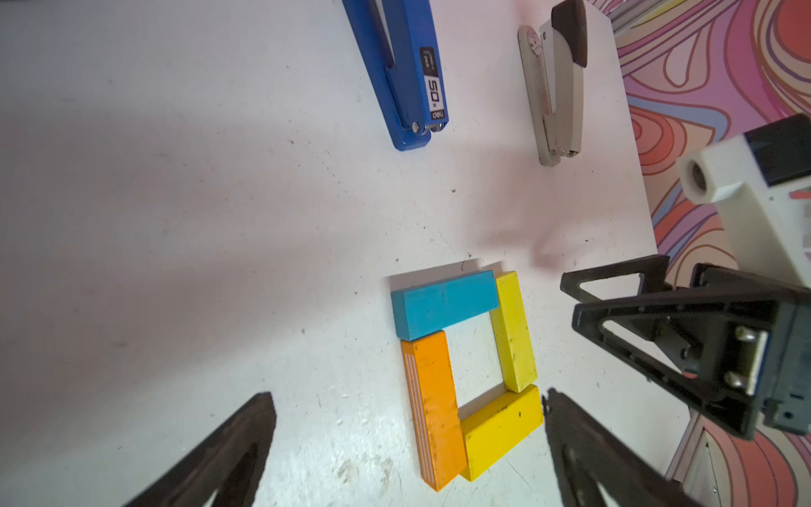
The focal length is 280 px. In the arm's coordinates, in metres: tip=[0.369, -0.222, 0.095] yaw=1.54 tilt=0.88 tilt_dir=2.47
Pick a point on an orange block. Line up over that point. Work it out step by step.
Orange block: at (426, 358)
Where the gripper would land: (326, 371)
Error right in the picture ≈ 0.059 m
Error up in the picture ≈ 0.003 m
Picture right, in the arm's axes = (cos(yaw), sin(yaw)) = (cos(1.54), sin(1.54)) = (0.031, 1.000)
Picture up, in the arm's axes = (-sin(yaw), cos(yaw)) = (-1.000, 0.031)
Move = error right * picture right + error up * picture up = 0.059 * (0.031, 1.000) + 0.003 * (-1.000, 0.031) = (-0.001, 0.059) m
Goal = tip + move = (0.369, -0.222) + (-0.001, 0.059) = (0.368, -0.163) m
Length of the move = sqrt((-0.001)^2 + 0.059^2) = 0.059 m
Lined up before moving (within 0.02 m)? 0.059 >= 0.02, so no
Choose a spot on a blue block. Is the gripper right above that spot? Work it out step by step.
Blue block: at (435, 305)
Where the gripper would land: (326, 371)
Error right in the picture ≈ 0.065 m
Error up in the picture ≈ 0.034 m
Picture right, in the arm's axes = (cos(yaw), sin(yaw)) = (cos(1.54), sin(1.54)) = (0.031, 1.000)
Picture up, in the arm's axes = (-sin(yaw), cos(yaw)) = (-1.000, 0.031)
Move = error right * picture right + error up * picture up = 0.065 * (0.031, 1.000) + 0.034 * (-1.000, 0.031) = (-0.032, 0.066) m
Goal = tip + move = (0.369, -0.222) + (-0.032, 0.066) = (0.337, -0.156) m
Length of the move = sqrt((-0.032)^2 + 0.066^2) = 0.073 m
Lined up (within 0.02 m)? 0.073 >= 0.02, so no
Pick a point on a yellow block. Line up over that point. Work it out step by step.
Yellow block: at (494, 430)
Where the gripper would land: (326, 371)
Error right in the picture ≈ 0.120 m
Error up in the picture ≈ -0.048 m
Picture right, in the arm's axes = (cos(yaw), sin(yaw)) = (cos(1.54), sin(1.54)) = (0.031, 1.000)
Picture up, in the arm's axes = (-sin(yaw), cos(yaw)) = (-1.000, 0.031)
Move = error right * picture right + error up * picture up = 0.120 * (0.031, 1.000) + (-0.048) * (-1.000, 0.031) = (0.052, 0.119) m
Goal = tip + move = (0.369, -0.222) + (0.052, 0.119) = (0.421, -0.103) m
Length of the move = sqrt(0.052^2 + 0.119^2) = 0.130 m
Lined up before moving (within 0.02 m)? 0.130 >= 0.02, so no
